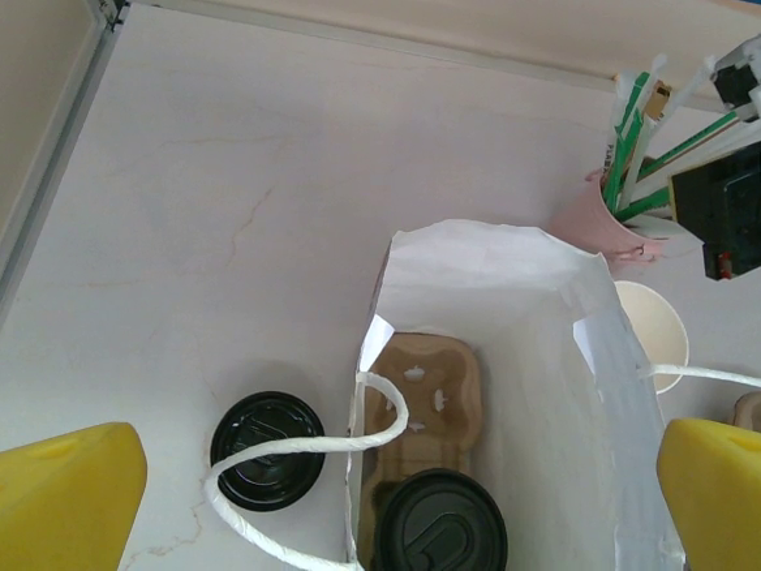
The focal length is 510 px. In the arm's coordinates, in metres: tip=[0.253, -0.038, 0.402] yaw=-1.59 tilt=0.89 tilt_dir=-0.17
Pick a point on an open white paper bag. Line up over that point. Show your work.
Open white paper bag: pixel (521, 284)
Spot straight below the gripper: (321, 480)
Error right in the picture ≈ 0.106 m
Error up in the picture ≈ 0.103 m
Picture right, in the arm's axes = (cos(yaw), sin(yaw)) = (cos(-1.59), sin(-1.59)) = (-0.019, -1.000)
Picture up, in the arm's axes = (-sin(yaw), cos(yaw)) = (1.000, -0.019)
Move = error right × picture right + error up × picture up = 0.106 × (-0.019, -1.000) + 0.103 × (1.000, -0.019) = (0.101, -0.108) m
Target = tip + move = (0.253, -0.038) + (0.101, -0.108) = (0.354, -0.146) m
Distance to move = √(0.101² + (-0.108)²) = 0.148 m
Already lined up (within 0.02 m)? 0.148 ≥ 0.02, so no
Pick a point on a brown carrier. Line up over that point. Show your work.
Brown carrier: pixel (424, 381)
Spot straight below the gripper: (321, 480)
Error right in the picture ≈ 0.092 m
Error up in the picture ≈ 0.086 m
Picture right, in the arm's axes = (cos(yaw), sin(yaw)) = (cos(-1.59), sin(-1.59)) = (-0.019, -1.000)
Picture up, in the arm's axes = (-sin(yaw), cos(yaw)) = (1.000, -0.019)
Move = error right × picture right + error up × picture up = 0.092 × (-0.019, -1.000) + 0.086 × (1.000, -0.019) = (0.084, -0.094) m
Target = tip + move = (0.253, -0.038) + (0.084, -0.094) = (0.337, -0.132) m
Distance to move = √(0.084² + (-0.094)²) = 0.126 m
Already lined up (within 0.02 m)? 0.126 ≥ 0.02, so no
